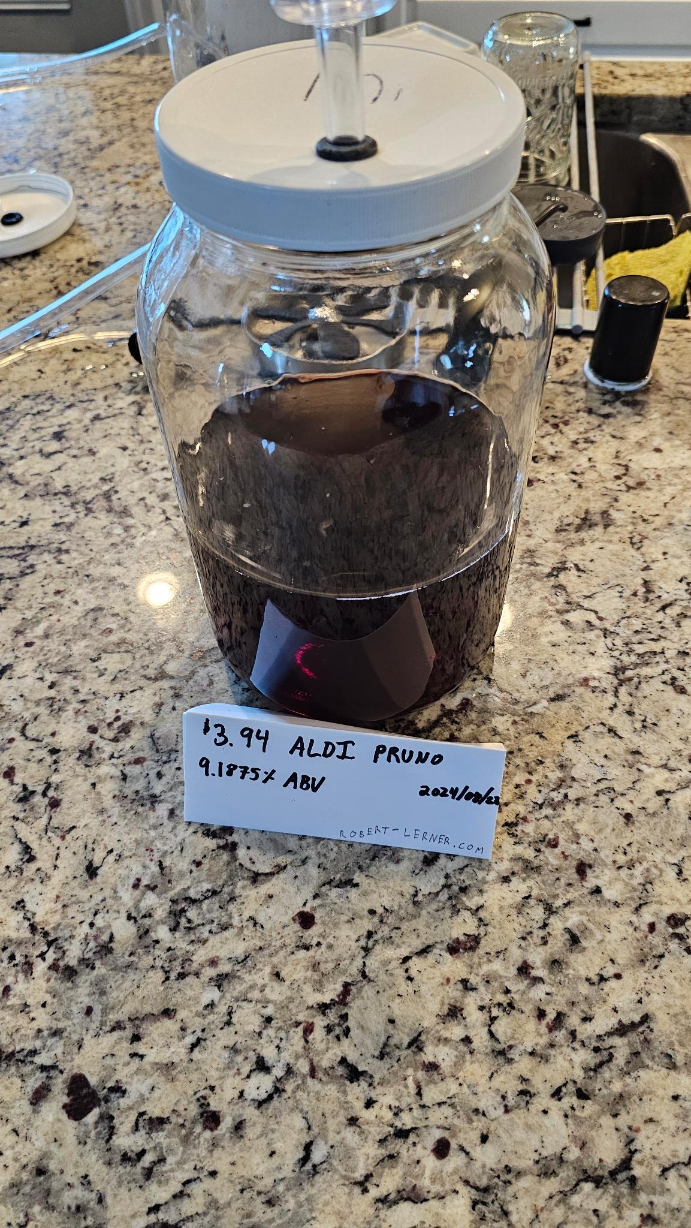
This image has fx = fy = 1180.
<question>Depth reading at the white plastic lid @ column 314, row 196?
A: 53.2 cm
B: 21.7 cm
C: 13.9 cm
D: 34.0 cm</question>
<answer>D</answer>
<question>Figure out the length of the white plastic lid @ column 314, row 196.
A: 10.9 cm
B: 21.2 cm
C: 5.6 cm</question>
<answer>A</answer>
